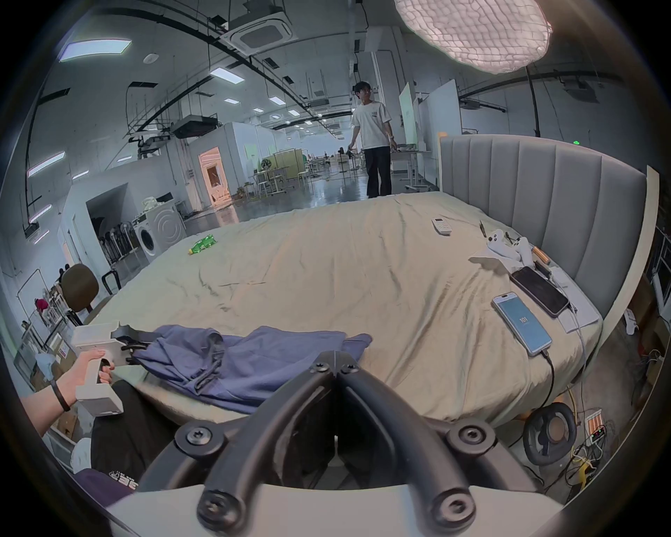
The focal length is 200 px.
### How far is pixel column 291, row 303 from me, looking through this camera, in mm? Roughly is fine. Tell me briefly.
It's 440mm away.

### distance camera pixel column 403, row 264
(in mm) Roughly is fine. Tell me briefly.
It's about 499mm away.

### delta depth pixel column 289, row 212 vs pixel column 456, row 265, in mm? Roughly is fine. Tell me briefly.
by 725mm

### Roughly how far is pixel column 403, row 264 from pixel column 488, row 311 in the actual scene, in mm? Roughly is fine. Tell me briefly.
approx 245mm

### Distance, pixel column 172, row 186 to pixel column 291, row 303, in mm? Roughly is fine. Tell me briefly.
They're about 8636mm apart.

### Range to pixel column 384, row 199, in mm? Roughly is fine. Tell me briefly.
I'd estimate 1088mm.

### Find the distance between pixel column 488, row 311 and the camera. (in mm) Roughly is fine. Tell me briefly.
Around 311mm.

